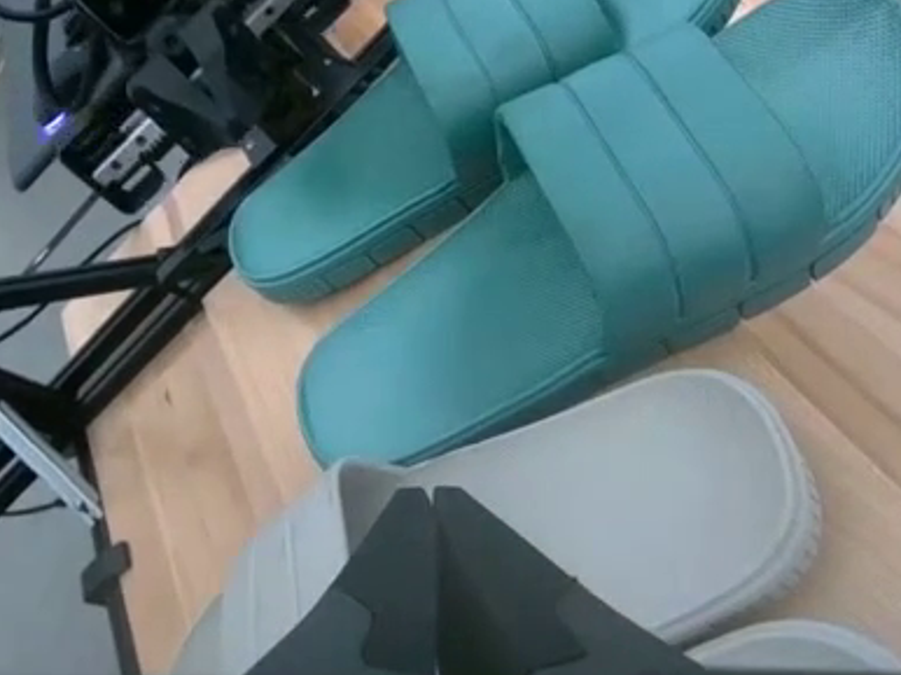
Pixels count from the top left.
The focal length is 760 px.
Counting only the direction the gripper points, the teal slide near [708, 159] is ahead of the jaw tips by 14.7 cm.
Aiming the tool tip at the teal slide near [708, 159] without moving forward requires 9.6 cm right and 3.9 cm up.
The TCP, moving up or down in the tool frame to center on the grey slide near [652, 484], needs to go 5.2 cm down.
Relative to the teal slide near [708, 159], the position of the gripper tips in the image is lower.
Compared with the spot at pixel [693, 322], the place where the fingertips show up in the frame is lower.
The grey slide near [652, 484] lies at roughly 22.8 cm from the camera.
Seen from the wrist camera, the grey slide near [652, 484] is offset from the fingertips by 7.7 cm right.
